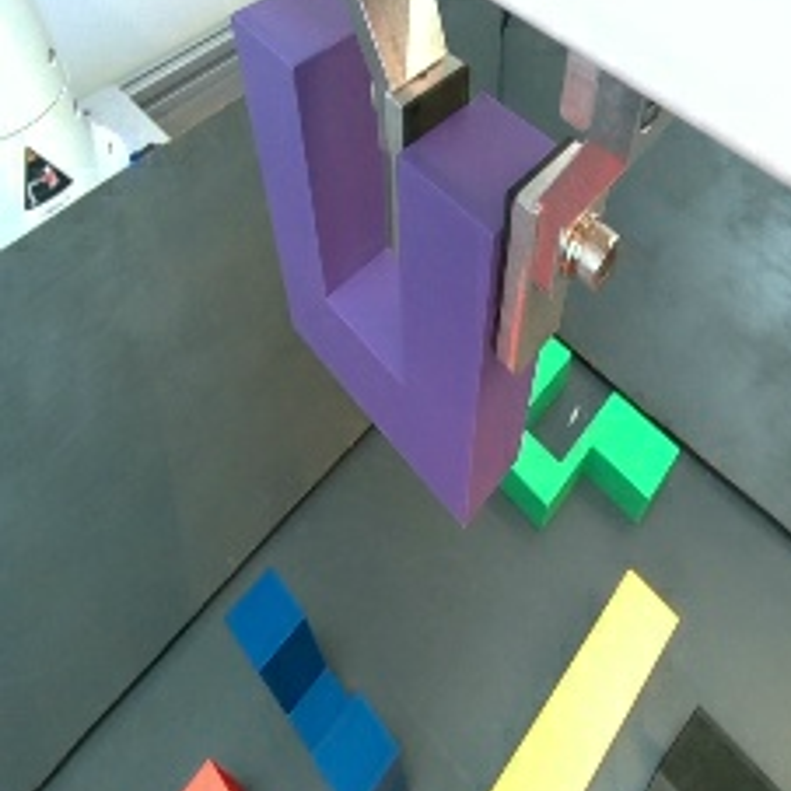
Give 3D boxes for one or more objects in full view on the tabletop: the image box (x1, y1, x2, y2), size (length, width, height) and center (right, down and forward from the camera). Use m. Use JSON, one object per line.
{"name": "blue block", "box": [228, 570, 326, 714], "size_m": [0.034, 0.031, 0.100], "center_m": [-0.063, 0.117, 0.326]}
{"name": "green block", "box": [584, 392, 679, 522], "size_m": [0.060, 0.049, 0.030], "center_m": [0.176, 0.039, 0.412]}

